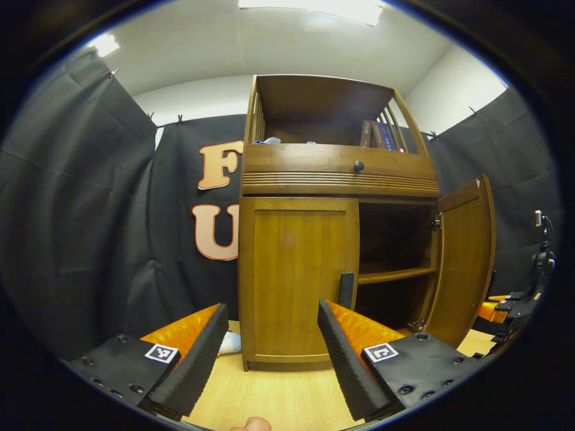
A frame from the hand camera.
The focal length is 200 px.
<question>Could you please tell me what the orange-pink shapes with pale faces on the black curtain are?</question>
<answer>The letters F and U</answer>
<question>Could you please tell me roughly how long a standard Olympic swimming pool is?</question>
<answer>A standard Olympic swimming pool is 50 metres long.</answer>
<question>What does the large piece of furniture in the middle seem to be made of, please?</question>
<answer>Brown wood</answer>
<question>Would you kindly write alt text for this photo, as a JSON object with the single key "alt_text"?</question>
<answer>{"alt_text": "Fisheye view from a gripper facing a brown cabinet with its right door open, in front of black curtains."}</answer>
<question>How far is pixel (331, 243) from me, looking through this camera? (in mm) No need to be exact.</question>
<answer>approx. 436 millimetres</answer>
